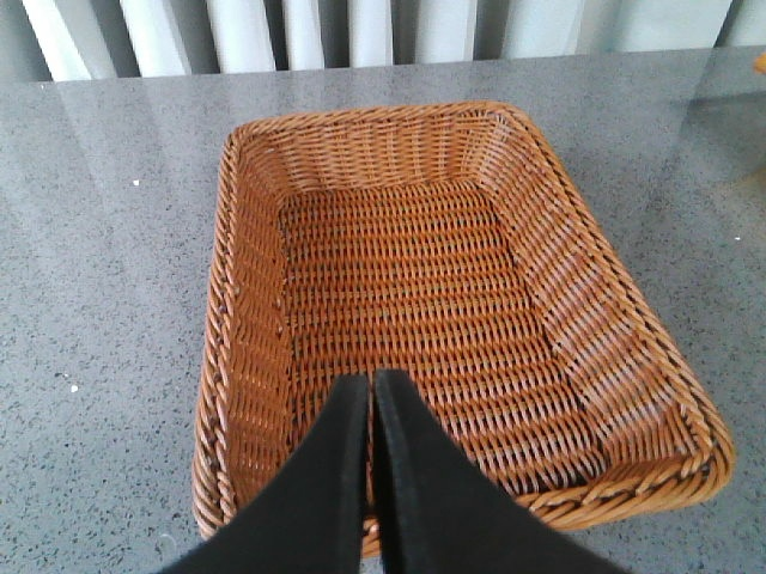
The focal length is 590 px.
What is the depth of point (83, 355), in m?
0.379
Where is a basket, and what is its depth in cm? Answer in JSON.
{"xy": [421, 239], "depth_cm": 43.8}
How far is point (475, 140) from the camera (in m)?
0.483
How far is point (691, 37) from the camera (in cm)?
68.0
